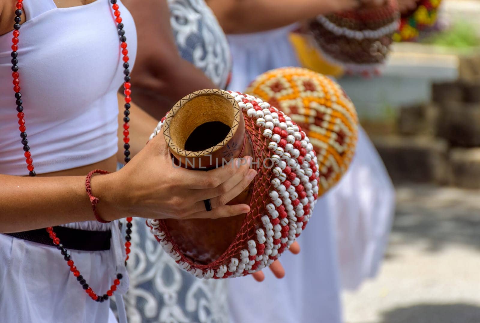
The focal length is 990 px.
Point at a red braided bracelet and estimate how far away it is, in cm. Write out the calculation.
Location: (91, 197)
Endpoints: (92, 170), (97, 220)
Apparent span = √((97 − 92)² + (220 − 170)²) = 50 px
Real span ≈ 6.0 cm
Distance from the camera = focal length × real span ÷ apparent span = 990 × 6.0 ÷ 50 = 118.8 cm
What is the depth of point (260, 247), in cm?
133.1
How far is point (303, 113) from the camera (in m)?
1.719
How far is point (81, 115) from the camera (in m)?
1.342
